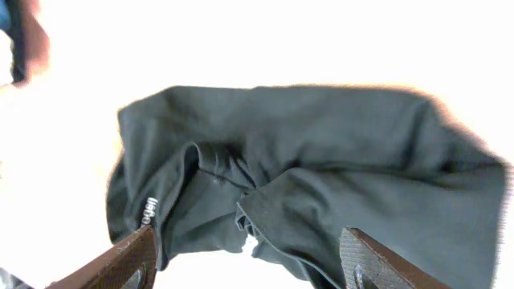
**How far forward along the gripper's axis does the dark fabric @ (299, 160) sit relative to the gripper's fingertips, in centimeters?**
~15.1 centimetres.

**Does the hand's line of travel pass the dark fabric @ (299, 160) at a distance of 3 centimetres or less?**
No.

